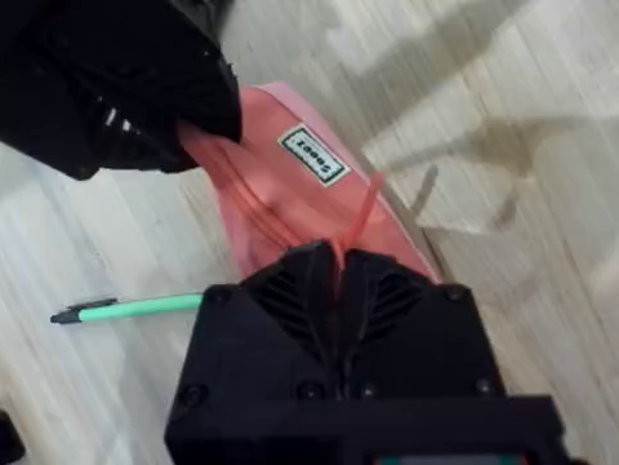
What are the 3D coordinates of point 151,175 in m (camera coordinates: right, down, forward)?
(-0.110, -0.040, 0.335)

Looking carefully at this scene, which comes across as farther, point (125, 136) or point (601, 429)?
point (601, 429)

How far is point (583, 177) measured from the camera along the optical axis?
0.774ft

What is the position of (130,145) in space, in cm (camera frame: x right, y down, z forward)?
(-7.6, -3.7, 20.5)

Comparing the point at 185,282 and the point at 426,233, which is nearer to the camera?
the point at 426,233

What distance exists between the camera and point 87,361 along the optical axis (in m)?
0.39

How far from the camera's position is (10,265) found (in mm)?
403

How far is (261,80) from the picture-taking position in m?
0.29

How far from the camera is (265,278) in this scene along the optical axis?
0.18 meters

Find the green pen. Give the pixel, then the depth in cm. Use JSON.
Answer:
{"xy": [129, 308], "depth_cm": 35.4}

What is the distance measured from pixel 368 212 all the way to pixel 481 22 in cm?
12.1

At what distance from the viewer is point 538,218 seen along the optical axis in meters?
0.25

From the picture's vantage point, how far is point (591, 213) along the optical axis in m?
0.24

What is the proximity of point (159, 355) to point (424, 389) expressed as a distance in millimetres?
285

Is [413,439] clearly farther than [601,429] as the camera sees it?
No

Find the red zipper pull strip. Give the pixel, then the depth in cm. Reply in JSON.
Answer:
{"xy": [361, 212], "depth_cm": 21.6}

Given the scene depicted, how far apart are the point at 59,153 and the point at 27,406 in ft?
1.09

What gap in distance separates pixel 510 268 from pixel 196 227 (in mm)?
203

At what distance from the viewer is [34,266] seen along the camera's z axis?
39.3cm
